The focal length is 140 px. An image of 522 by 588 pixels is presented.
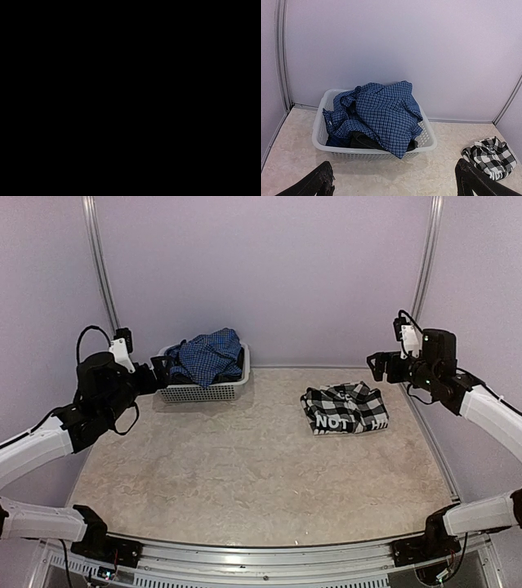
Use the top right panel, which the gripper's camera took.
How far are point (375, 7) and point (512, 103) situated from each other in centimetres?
92.9

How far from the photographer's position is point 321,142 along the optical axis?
0.34 m

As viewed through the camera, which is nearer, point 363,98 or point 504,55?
point 363,98

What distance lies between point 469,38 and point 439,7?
171 mm

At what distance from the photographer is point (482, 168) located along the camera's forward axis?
0.41m

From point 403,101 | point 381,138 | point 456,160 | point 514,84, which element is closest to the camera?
point 381,138

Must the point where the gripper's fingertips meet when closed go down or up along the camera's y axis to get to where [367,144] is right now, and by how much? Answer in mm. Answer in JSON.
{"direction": "down", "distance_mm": 54}

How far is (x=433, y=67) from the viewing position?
51.9cm

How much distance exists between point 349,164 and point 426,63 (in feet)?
1.38

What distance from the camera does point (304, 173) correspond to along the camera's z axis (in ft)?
1.02

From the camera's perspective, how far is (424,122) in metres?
0.47

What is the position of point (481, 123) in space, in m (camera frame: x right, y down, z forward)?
(0.536, 0.151, 0.741)

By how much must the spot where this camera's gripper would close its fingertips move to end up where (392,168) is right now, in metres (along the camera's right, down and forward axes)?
(-0.001, 0.162, 0.312)

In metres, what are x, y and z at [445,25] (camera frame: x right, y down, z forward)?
(0.184, -0.252, 0.433)

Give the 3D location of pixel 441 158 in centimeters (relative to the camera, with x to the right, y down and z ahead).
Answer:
(18.2, 22.0, 47.4)

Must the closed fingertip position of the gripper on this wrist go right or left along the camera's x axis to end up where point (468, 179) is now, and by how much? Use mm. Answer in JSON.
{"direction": "right", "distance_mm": 48}

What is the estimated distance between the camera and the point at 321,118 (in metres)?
0.37

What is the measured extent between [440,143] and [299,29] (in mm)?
664

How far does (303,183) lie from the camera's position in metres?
0.06

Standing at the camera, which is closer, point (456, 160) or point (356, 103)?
point (356, 103)

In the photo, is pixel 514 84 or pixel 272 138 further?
pixel 514 84

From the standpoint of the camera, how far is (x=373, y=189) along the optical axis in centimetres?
33.5

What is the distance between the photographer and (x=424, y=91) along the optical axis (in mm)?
574

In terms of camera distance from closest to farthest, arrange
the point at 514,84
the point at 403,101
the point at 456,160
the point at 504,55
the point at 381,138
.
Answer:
the point at 381,138 → the point at 403,101 → the point at 456,160 → the point at 504,55 → the point at 514,84

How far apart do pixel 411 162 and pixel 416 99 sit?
25.6cm

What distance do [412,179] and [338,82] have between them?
407 mm

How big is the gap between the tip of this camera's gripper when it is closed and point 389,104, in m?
0.25
